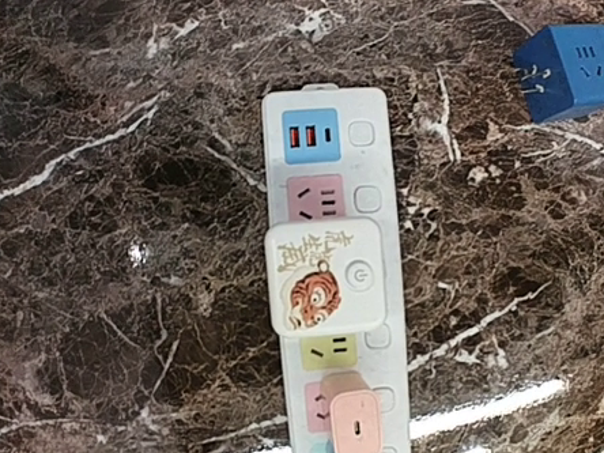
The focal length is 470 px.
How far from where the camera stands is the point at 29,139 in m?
0.31

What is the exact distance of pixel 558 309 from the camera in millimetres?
315

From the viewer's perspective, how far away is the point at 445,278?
31.3cm

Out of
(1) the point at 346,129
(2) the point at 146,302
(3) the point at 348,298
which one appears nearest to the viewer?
(3) the point at 348,298

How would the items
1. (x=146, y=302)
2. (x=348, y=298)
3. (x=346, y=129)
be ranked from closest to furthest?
(x=348, y=298) → (x=346, y=129) → (x=146, y=302)

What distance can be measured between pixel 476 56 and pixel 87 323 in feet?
1.13

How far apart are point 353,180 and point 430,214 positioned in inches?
2.70

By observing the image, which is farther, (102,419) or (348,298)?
(102,419)

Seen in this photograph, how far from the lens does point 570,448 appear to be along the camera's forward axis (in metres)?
0.31

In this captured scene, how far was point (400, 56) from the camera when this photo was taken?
0.32 m

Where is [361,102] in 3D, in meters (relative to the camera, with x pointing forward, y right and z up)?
(0.286, 0.036, 0.078)

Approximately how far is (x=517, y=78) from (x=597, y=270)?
16.3 centimetres

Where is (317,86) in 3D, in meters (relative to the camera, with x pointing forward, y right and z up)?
(0.310, 0.010, 0.096)

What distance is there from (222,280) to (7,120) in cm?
21.2

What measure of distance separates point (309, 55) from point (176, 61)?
0.09 meters

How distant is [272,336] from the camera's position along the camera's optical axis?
1.005 ft

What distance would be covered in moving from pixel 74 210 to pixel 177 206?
78mm

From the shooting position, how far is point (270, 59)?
31.6 centimetres

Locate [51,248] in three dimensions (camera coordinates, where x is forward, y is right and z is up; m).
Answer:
(0.304, -0.181, -0.012)

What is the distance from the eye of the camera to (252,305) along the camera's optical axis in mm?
307

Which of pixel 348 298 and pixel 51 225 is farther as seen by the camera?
pixel 51 225

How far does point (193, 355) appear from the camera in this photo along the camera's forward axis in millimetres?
304

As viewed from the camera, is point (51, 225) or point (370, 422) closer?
point (370, 422)
